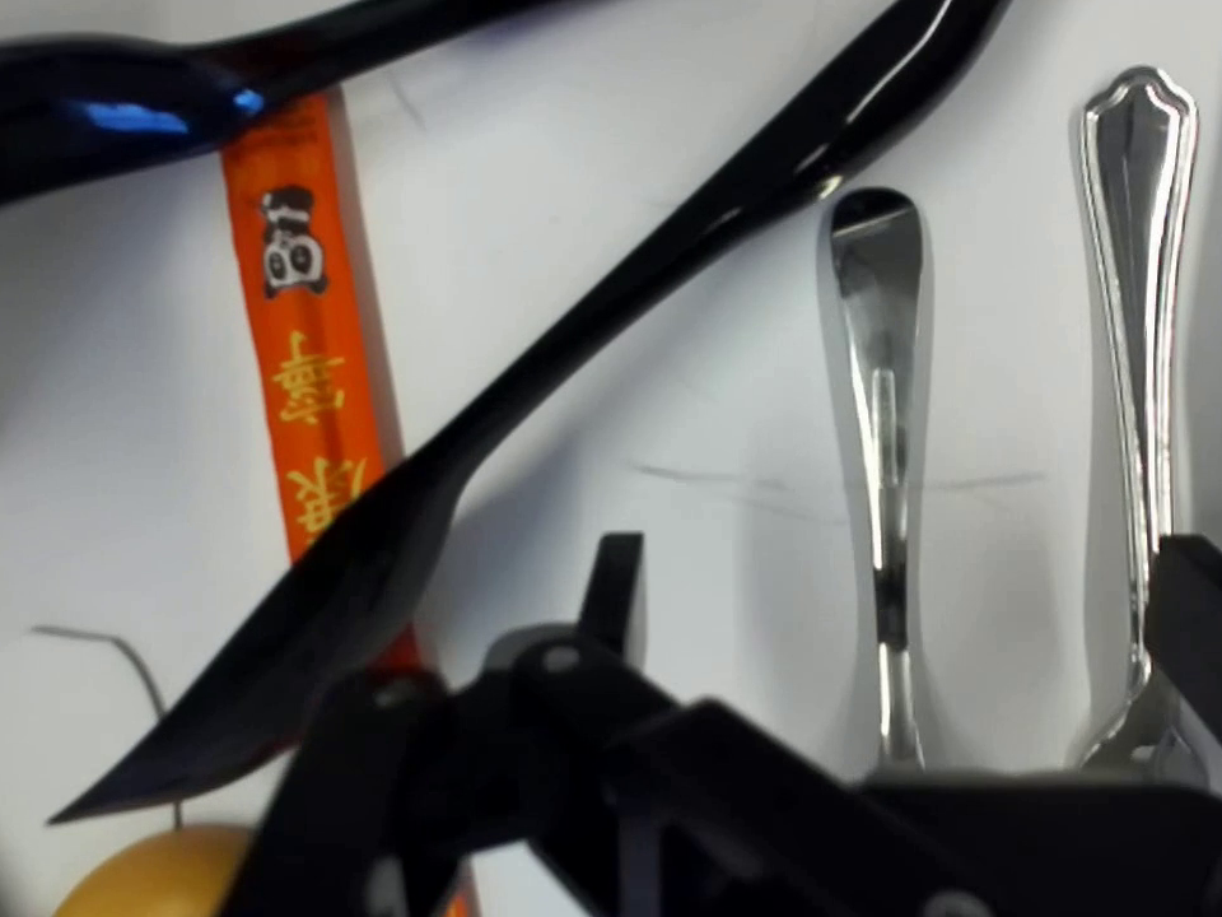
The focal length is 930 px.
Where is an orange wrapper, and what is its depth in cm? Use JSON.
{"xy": [304, 317], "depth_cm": 19.8}
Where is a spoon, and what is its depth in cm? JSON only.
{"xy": [895, 358], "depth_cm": 19.4}
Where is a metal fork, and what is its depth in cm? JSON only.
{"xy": [1133, 229], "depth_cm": 19.0}
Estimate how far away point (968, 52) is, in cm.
18.1
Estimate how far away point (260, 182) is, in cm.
20.0
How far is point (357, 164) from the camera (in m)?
0.206
